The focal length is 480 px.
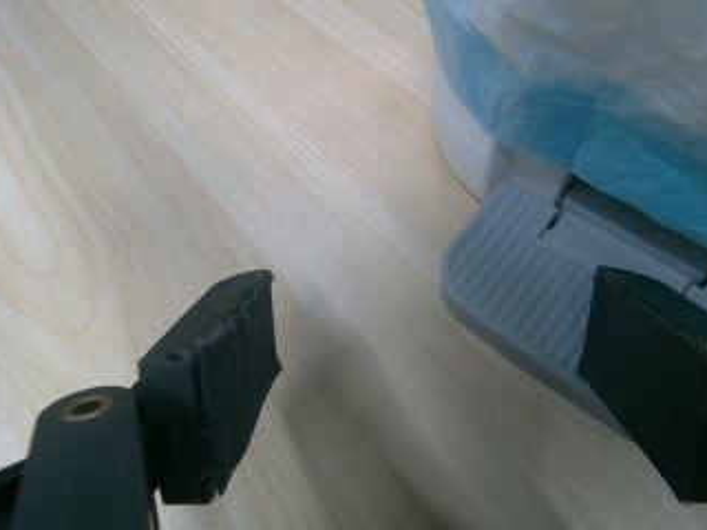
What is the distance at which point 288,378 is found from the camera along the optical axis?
115mm

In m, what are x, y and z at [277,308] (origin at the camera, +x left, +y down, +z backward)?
(0.020, 0.011, -0.126)

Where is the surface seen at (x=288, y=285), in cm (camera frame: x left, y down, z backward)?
(1.7, 0.6, -13.0)

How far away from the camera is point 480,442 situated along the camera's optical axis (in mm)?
106

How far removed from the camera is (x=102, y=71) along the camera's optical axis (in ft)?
0.605

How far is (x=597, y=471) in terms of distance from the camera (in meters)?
0.101

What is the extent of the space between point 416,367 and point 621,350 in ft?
0.163

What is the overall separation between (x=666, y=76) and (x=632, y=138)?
0.019 m

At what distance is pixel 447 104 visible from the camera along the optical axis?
5.18 inches

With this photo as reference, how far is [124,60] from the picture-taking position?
7.42 inches

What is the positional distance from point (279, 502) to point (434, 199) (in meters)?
0.092

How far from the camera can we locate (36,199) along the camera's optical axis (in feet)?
0.490

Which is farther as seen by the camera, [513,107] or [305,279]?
[305,279]

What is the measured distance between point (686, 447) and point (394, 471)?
0.057 m

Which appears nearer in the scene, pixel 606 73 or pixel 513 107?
pixel 606 73

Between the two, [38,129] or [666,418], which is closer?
[666,418]

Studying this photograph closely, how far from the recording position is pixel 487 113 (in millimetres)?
107

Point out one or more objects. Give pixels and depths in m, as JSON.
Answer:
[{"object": "ribbed grey foot pedal", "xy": [524, 294], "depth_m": 0.113}]
